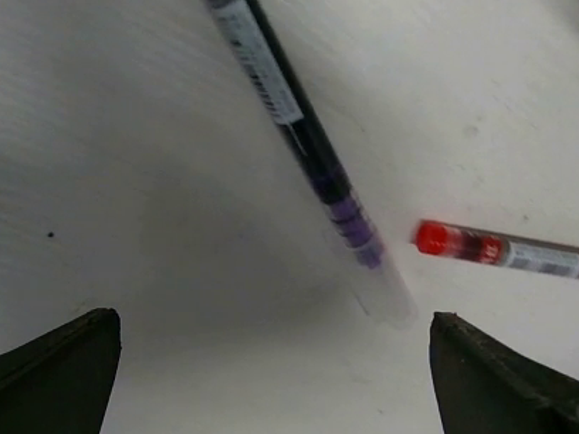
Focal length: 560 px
> What depth does the camera see the point at (x=317, y=282) at? I need it in millimetres. Digits only.
175
> how much deeper in the frame is the point at (x=261, y=380) than the point at (x=449, y=176)
I need it in millimetres. Digits only.
33
> Give me the range from the camera to the point at (x=376, y=264). I need it in millimetres. Digits only.
165
> How far is the point at (x=142, y=403) from me, looking through this camera? I need it in millimetres. Digits only.
190
> What's the distance from my viewpoint to the point at (x=385, y=189)? I need it in millimetres. Digits only.
160
> Checking: how far is the point at (x=542, y=107) from my camera right now? I need it in millimetres. Digits only.
155
> how far the point at (x=376, y=264) from the point at (x=317, y=282)
I need it in millimetres. Digits only.
21
